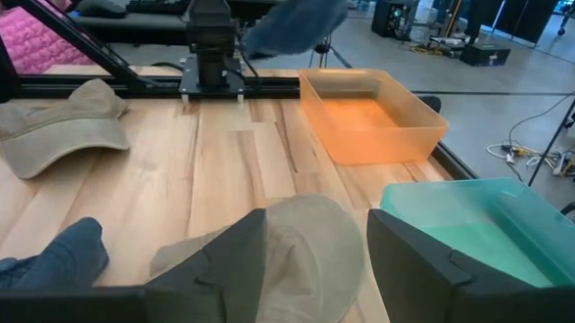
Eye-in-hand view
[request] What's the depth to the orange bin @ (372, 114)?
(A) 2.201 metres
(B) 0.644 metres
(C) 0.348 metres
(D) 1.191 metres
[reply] B
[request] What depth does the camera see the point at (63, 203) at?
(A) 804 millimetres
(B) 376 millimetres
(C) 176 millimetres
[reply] B
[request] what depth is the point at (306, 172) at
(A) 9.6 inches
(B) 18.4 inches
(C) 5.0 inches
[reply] B
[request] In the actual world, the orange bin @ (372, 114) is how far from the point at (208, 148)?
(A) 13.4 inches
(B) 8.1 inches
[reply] A
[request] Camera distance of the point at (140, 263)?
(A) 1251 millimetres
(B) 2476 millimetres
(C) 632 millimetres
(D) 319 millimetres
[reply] D
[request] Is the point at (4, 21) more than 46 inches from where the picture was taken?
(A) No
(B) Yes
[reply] A
